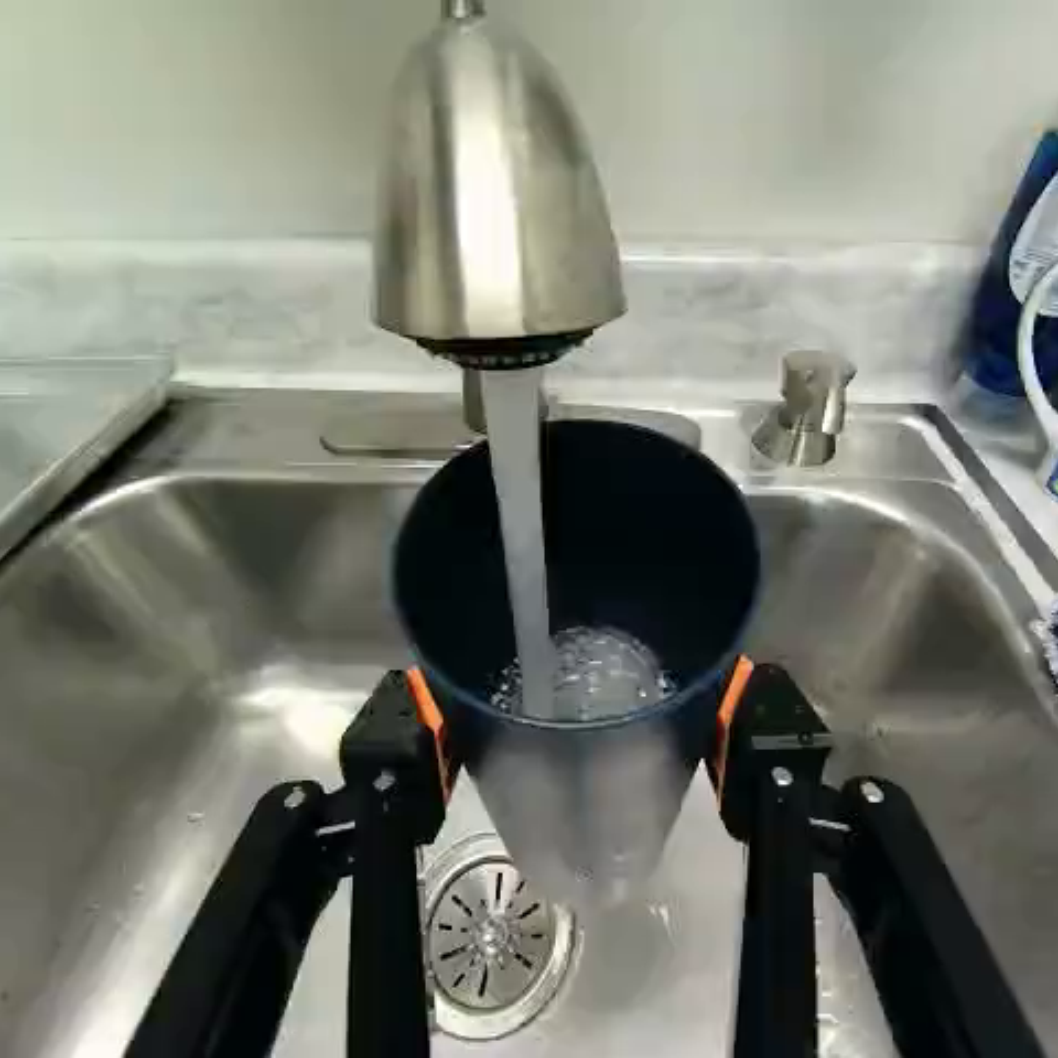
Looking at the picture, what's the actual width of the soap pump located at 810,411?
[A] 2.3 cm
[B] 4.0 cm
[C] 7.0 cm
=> B
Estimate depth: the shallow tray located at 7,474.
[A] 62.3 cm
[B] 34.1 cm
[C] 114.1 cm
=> B
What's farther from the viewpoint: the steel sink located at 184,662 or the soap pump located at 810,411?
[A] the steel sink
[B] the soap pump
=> A
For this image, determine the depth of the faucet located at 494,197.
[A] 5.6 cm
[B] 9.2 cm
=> B
